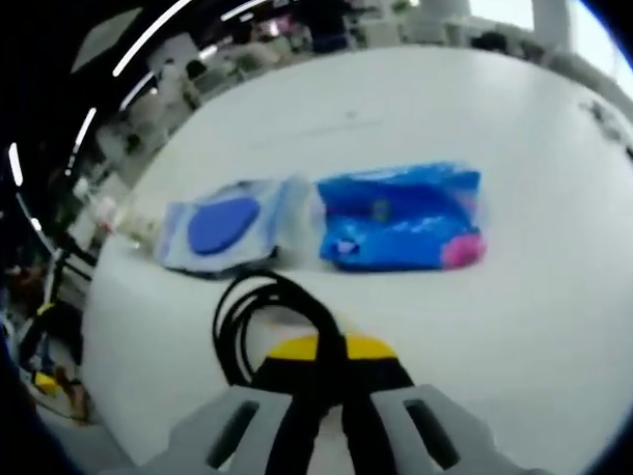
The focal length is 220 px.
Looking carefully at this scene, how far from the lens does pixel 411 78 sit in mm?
335

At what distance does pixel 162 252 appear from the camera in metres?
0.249

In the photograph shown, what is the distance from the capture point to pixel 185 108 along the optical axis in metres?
2.339

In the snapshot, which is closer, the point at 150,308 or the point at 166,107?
the point at 150,308

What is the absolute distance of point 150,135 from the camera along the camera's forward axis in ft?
6.915

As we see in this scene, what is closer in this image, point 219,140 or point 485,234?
point 485,234

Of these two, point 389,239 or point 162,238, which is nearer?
point 389,239

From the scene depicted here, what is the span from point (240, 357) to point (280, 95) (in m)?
0.537

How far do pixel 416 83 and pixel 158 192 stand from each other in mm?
594

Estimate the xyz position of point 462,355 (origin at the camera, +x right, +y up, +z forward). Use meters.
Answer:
(0.098, -0.080, 0.110)

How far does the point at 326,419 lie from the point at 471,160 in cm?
27.7

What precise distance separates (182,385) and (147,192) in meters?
0.498

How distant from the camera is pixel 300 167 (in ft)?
0.857

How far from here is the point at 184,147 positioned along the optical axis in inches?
19.99

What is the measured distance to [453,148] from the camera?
204mm

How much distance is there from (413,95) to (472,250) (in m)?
0.299

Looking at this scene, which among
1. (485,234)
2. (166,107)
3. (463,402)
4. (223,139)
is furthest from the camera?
(166,107)

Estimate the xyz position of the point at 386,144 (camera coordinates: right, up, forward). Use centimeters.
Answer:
(8.3, 11.2, 23.8)

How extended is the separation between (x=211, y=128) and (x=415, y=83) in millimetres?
514

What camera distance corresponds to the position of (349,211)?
0.563 feet

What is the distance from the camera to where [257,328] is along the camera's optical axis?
0.168 m

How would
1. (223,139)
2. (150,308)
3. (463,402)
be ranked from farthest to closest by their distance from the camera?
(223,139) → (150,308) → (463,402)

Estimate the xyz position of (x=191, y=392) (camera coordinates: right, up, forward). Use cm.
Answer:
(-12.5, -15.0, 15.0)
